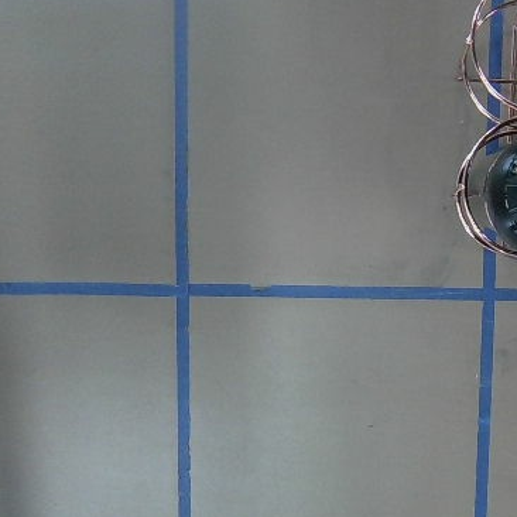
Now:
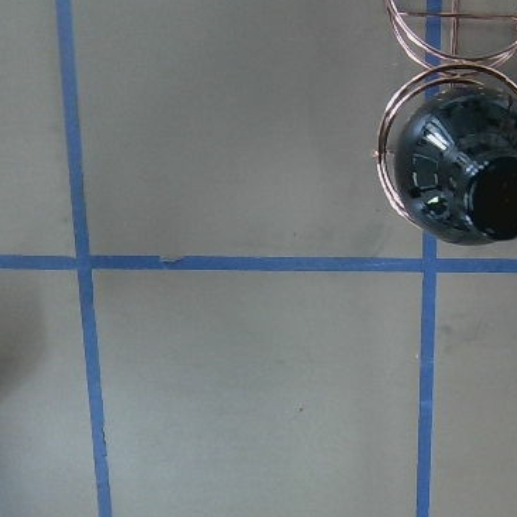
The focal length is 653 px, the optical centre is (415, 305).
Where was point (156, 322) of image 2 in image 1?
[243, 345]
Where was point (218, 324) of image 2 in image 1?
[299, 346]
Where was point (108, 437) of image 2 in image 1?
[192, 451]
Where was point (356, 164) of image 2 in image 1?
[426, 207]
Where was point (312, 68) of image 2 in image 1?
[391, 124]
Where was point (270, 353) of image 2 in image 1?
[344, 373]
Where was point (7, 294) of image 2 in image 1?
[111, 318]
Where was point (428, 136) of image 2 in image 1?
out of view
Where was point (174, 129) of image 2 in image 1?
[270, 175]
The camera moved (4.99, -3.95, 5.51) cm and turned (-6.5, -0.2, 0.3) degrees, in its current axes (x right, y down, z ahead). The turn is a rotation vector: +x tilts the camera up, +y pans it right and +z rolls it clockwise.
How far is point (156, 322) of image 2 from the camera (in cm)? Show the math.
Match in image 1: (243, 345)
Lens distortion: small
Without the rotation = (243, 345) rotated by (6.5, 0.2, -0.3) degrees = (246, 272)
Shift in x = 246 − 156 = 90 px
Pixels from centre = 246 − 415 = -169 px
Depth = (focal length × move right − pixels from centre × move ahead) / shift = (653 × 4.99 − (-169) × 5.51) / 90 = (3258.47 − (-931.19)) / 90 = 4189.66 / 90 = 46.6 cm
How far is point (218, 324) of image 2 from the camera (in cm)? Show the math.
Match in image 1: (299, 346)
Lens distortion: small
Without the rotation = (299, 346) rotated by (6.5, 0.2, -0.3) degrees = (301, 272)
Shift in x = 301 − 218 = 83 px
Pixels from centre = 301 − 415 = -114 px
Depth = (focal length × move right − pixels from centre × move ahead) / shift = (653 × 4.99 − (-114) × 5.51) / 83 = (3258.47 − (-628.14)) / 83 = 3886.61 / 83 = 46.8 cm
